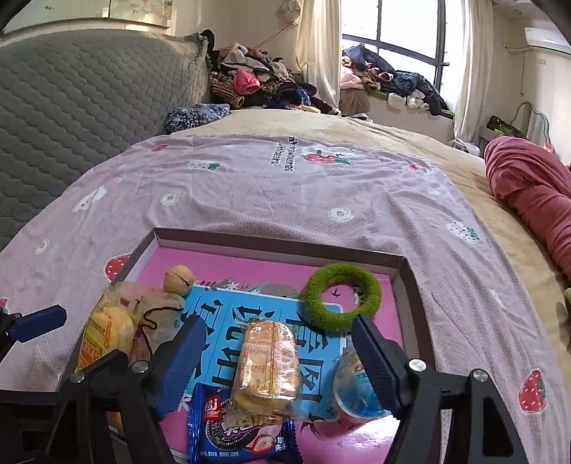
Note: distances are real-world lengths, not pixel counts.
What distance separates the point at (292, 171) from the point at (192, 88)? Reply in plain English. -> About 43.6 inches.
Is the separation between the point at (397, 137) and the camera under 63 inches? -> yes
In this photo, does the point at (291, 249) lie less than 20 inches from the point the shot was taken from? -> yes
